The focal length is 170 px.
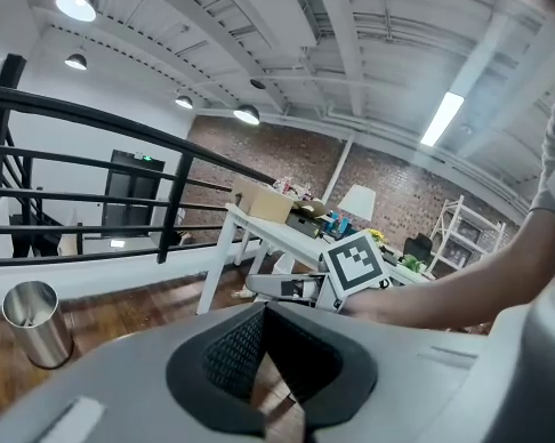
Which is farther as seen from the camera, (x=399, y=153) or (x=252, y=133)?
(x=252, y=133)

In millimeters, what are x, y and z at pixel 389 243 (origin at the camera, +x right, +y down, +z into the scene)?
(2151, 425, 3023)

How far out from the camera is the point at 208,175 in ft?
17.01

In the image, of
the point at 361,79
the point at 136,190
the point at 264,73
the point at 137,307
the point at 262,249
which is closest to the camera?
the point at 137,307

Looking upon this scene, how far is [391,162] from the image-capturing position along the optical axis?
2992mm

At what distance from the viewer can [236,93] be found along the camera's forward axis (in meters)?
4.23

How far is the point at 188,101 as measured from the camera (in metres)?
3.86

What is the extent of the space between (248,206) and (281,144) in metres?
3.78

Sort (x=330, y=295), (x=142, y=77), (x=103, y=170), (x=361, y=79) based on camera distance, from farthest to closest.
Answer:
(x=103, y=170), (x=142, y=77), (x=361, y=79), (x=330, y=295)

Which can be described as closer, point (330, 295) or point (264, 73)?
point (330, 295)

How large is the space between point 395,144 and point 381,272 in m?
3.84

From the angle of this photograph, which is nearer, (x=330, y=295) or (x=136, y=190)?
(x=330, y=295)

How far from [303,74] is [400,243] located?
11.343ft

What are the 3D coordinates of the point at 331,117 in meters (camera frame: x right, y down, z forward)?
(1.116, -2.080, 3.101)

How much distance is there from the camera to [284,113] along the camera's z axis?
3952mm

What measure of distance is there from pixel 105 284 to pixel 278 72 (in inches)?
157.64

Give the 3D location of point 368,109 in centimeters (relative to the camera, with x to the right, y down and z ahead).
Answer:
(180.5, -216.8, 284.0)

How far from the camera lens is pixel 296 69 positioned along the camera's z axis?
2.22m

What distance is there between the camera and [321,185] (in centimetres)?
363.3

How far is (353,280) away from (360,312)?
54 mm

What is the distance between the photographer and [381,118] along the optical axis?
290.6 cm

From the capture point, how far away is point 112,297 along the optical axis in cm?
73.0

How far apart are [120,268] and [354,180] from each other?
12.255 feet
